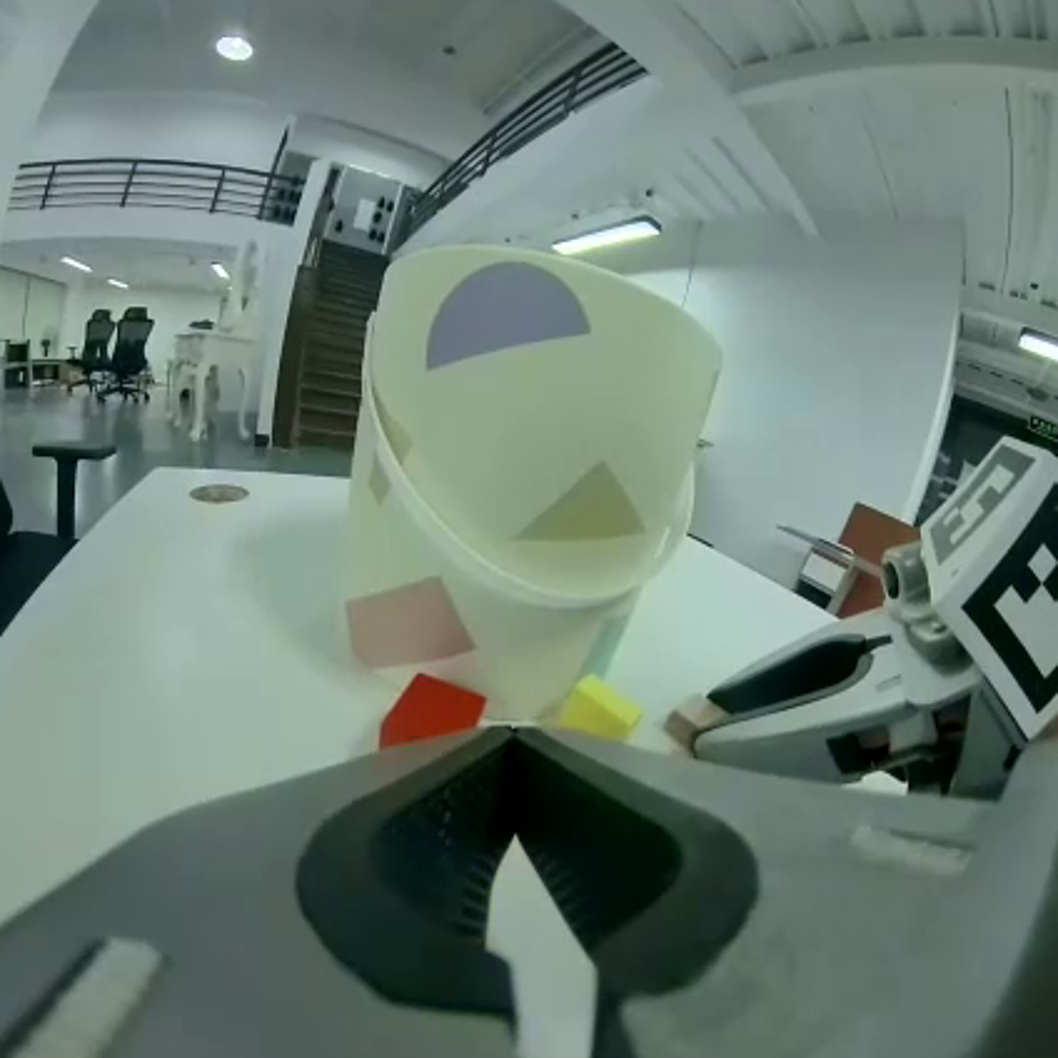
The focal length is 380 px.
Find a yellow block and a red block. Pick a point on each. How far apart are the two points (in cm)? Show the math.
Yellow block: pixel (600, 702), depth ≈ 14.9 cm
Red block: pixel (430, 707), depth ≈ 12.8 cm
Difference across the image ≈ 6.7 cm
Depth difference = 14.9 − 12.8 = 2.1 cm
Total distance = √(difference across the image² + depth difference²) = √(6.7² + 2.1²) = 7.0 cm
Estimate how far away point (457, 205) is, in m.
2.97
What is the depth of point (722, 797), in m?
0.06
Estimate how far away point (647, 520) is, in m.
0.14
